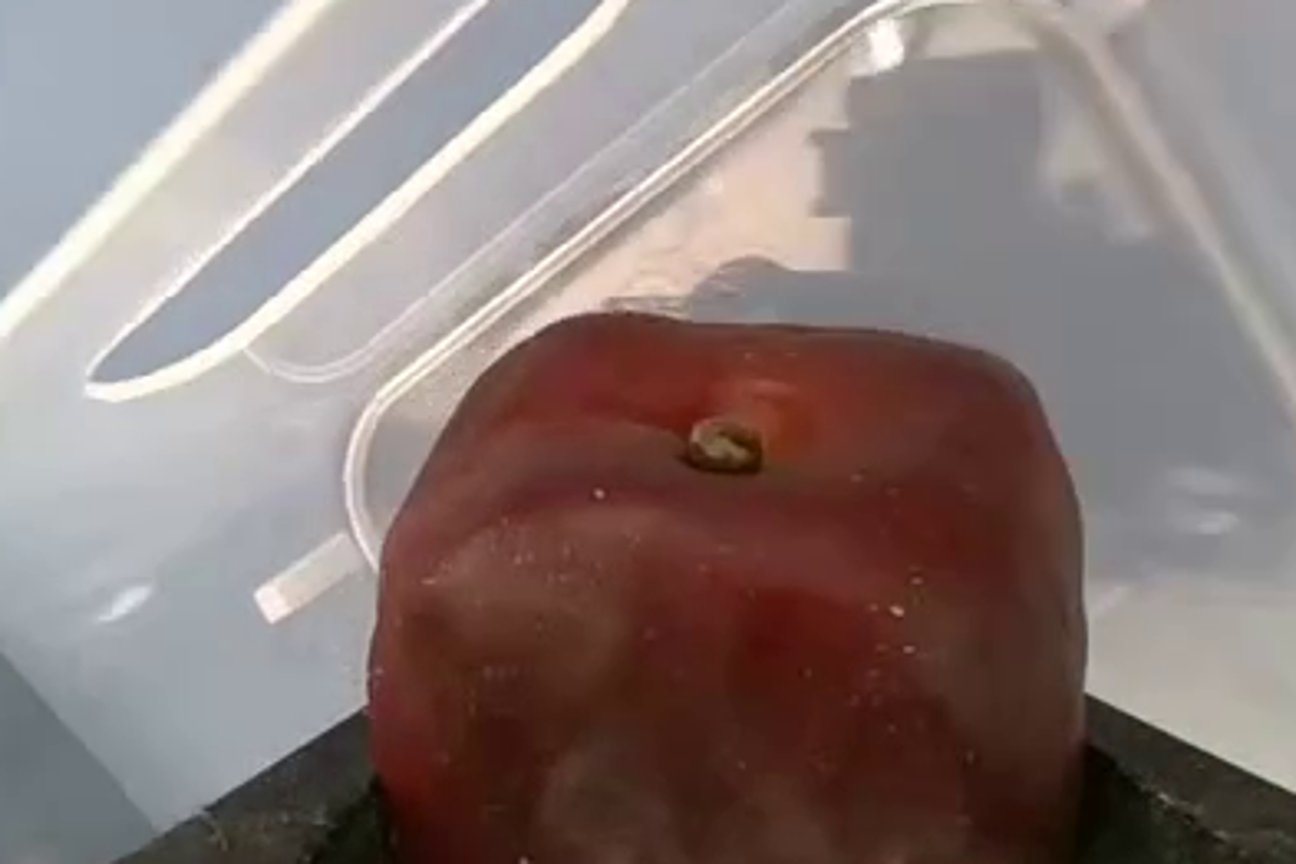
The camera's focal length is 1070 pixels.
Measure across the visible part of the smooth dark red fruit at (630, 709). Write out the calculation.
Real size ~ 5.3 cm
Edges: (372, 692), (1079, 741)
Size in pixels = sqrt((1079 - 372)**2 + (741 - 692)**2) = 709 px
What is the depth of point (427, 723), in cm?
7.7
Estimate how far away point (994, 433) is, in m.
0.081
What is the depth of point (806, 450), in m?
0.076
